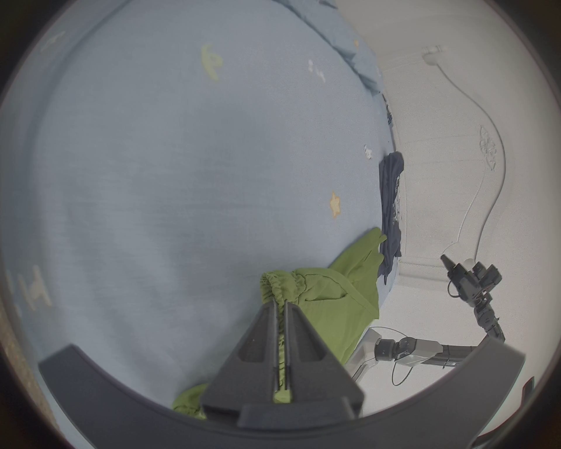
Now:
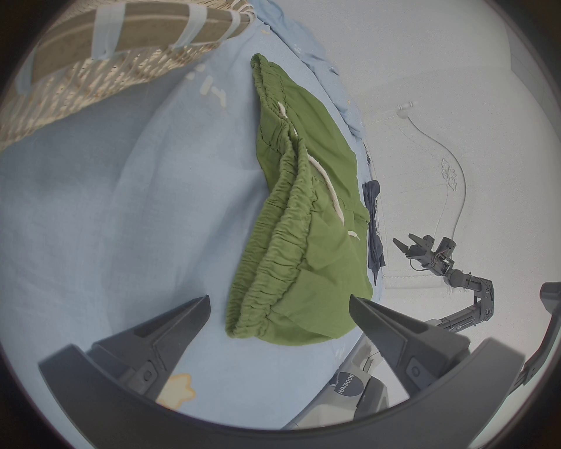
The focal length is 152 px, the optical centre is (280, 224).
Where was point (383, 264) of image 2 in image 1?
[399, 255]
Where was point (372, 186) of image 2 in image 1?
[393, 162]
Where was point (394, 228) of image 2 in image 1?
[418, 207]
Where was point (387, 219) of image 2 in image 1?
[410, 195]
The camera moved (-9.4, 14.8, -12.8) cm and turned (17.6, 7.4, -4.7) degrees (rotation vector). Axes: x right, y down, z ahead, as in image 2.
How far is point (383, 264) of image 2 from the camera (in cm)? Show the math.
Same point in image 1: (399, 255)
Lens distortion: too large to triangulate
Depth ~ 69.9 cm
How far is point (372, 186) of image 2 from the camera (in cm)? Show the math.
Same point in image 1: (393, 162)
Lens distortion: too large to triangulate
Depth ~ 65.9 cm
